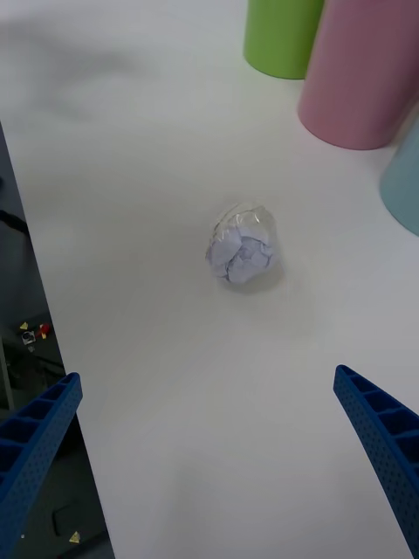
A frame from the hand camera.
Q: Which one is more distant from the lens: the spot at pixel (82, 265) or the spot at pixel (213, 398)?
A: the spot at pixel (82, 265)
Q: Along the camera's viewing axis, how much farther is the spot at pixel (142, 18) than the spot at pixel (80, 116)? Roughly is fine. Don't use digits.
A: one hundred forty-nine millimetres
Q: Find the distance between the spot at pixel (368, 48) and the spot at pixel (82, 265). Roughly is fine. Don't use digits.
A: three hundred eighty-seven millimetres
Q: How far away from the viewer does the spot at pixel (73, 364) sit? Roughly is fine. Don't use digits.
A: three hundred nine millimetres
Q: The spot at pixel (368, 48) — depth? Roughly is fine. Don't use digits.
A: three hundred sixty-seven millimetres
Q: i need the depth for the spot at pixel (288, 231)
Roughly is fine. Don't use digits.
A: three hundred ninety-six millimetres
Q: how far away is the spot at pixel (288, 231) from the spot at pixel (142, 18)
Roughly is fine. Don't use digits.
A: five hundred thirty-five millimetres
